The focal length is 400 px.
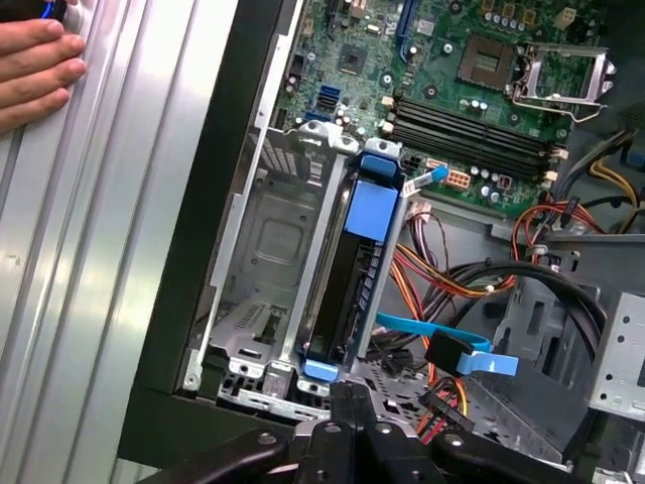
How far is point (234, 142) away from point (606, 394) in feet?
0.72

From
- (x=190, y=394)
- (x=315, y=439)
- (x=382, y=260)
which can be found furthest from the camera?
(x=382, y=260)

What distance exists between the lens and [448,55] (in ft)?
1.10

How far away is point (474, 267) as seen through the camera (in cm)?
30.1

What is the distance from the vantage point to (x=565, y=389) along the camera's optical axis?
0.858 ft

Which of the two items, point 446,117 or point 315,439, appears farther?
point 446,117

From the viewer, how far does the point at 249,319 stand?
0.28 m

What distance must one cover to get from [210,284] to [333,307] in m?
0.06

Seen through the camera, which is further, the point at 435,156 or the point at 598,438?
the point at 435,156

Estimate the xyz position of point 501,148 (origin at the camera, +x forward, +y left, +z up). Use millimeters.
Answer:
(334, -151, 83)

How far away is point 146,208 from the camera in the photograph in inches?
13.83

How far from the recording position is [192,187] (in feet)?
0.58

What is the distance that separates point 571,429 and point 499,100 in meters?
0.26

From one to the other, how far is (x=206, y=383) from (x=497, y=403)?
204 millimetres

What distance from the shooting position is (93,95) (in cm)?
34.6

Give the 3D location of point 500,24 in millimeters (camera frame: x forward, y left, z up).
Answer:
(335, -151, 189)

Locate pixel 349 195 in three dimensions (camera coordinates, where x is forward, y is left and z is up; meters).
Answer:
(0.204, -0.014, 0.027)

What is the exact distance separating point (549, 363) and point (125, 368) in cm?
36.7

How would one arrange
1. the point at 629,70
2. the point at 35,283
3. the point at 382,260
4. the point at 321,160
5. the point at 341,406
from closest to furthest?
the point at 341,406
the point at 382,260
the point at 321,160
the point at 629,70
the point at 35,283

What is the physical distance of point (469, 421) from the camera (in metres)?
0.18

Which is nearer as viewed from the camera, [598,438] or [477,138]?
[598,438]

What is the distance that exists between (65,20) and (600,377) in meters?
0.47

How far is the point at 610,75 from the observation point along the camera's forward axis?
12.38 inches
